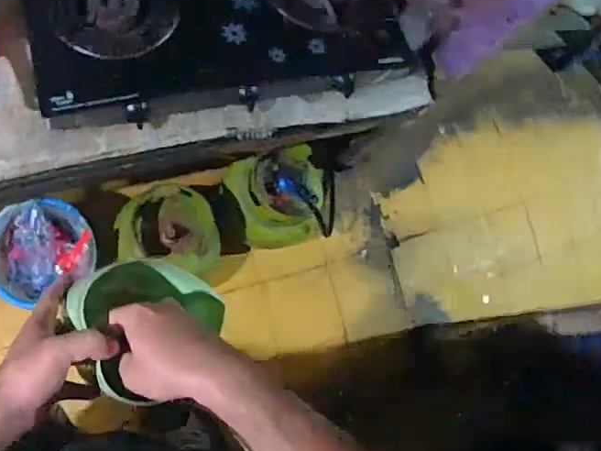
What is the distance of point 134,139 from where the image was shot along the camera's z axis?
931 mm

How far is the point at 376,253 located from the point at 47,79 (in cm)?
106.3

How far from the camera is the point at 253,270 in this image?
1.42m

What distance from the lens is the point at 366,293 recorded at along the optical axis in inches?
62.67

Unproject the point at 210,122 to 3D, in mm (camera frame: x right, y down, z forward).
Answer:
(-153, -180, 974)

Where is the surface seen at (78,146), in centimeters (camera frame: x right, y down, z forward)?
(-37.1, -13.6, 90.1)

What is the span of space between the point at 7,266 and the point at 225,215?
0.52 meters

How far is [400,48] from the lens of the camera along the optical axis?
1.11m

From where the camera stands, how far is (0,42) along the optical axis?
0.88 meters

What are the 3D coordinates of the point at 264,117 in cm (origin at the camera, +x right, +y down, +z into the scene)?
(-6.1, -19.6, 102.9)

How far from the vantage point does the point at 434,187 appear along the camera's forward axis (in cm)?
175.1

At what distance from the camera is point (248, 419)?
40.9 centimetres

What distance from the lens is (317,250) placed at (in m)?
1.50

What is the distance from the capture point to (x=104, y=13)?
2.888 ft

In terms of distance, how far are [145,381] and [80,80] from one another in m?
0.60
